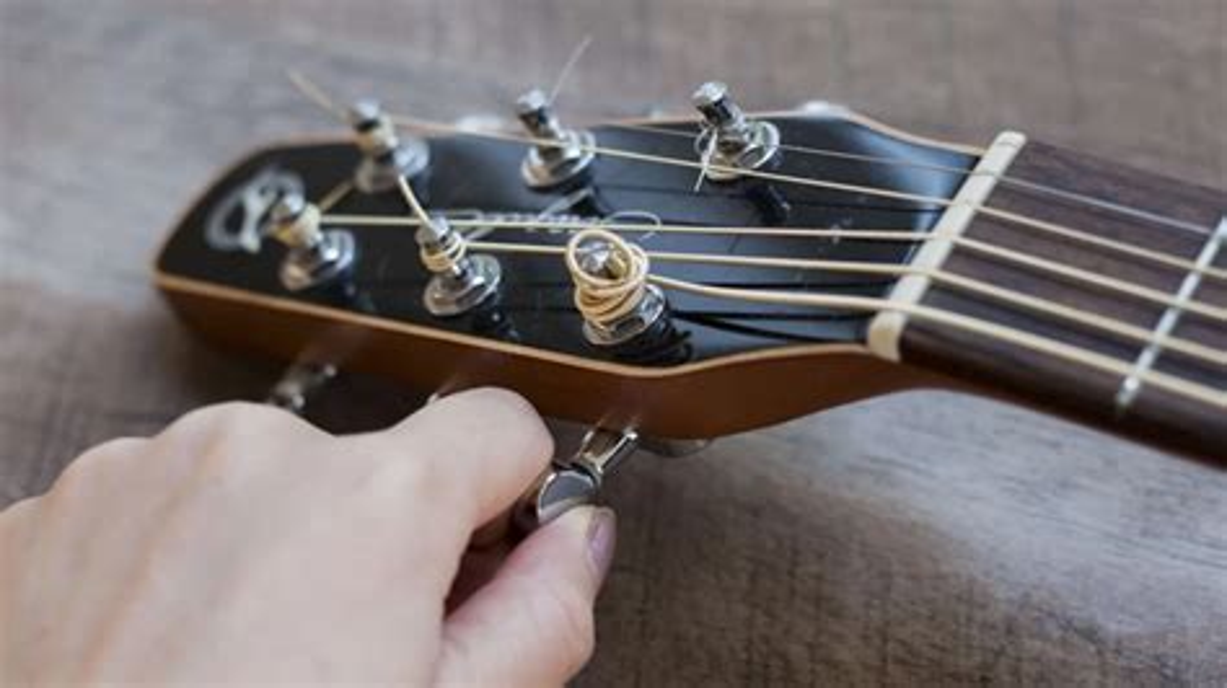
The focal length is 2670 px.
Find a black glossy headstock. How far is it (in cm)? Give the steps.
Position in the image: (609, 197)
Edge pixels: (166, 244), (935, 221)
Apparent size = √((935 − 166)² + (244 − 221)²) = 769 px
True size ≈ 16.3 cm
Distance from the camera = focal length × true size ÷ apparent size = 2670 × 16.3 ÷ 769 = 56.6 cm
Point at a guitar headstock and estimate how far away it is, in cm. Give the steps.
Position in the image: (521, 257)
Edge pixels: (164, 257), (909, 257)
Apparent size = 909 − 164 = 745 px
True size ≈ 15.4 cm
Distance from the camera = focal length × true size ÷ apparent size = 2670 × 15.4 ÷ 745 = 55.2 cm
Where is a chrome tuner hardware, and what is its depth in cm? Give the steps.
Position in the image: (575, 477)
Edge pixels: (519, 526), (632, 430)
Apparent size = √((632 − 519)² + (526 − 430)²) = 148 px
True size ≈ 3.0 cm
Distance from the camera = focal length × true size ÷ apparent size = 2670 × 3.0 ÷ 148 = 54.1 cm
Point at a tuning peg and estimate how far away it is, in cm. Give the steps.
Position in the image: (552, 146)
Edge pixels: (529, 91), (570, 184)
Apparent size = √((570 − 529)² + (184 − 91)²) = 102 px
True size ≈ 2.2 cm
Distance from the camera = focal length × true size ÷ apparent size = 2670 × 2.2 ÷ 102 = 57.6 cm
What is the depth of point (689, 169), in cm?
55.5
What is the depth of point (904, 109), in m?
0.62
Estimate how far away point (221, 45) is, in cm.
68.6
